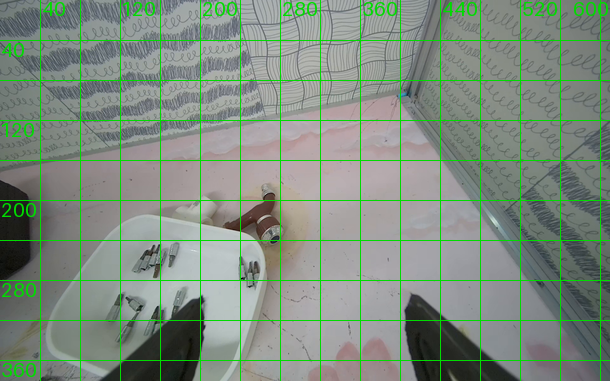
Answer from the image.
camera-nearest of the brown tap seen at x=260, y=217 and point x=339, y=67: brown tap seen at x=260, y=217
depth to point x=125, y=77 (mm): 441
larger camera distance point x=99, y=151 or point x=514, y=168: point x=99, y=151
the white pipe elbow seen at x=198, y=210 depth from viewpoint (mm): 355
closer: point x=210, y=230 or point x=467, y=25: point x=210, y=230
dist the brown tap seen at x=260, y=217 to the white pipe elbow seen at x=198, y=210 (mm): 107
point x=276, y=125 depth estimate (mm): 512
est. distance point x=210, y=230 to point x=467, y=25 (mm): 556
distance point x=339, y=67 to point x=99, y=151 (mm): 624
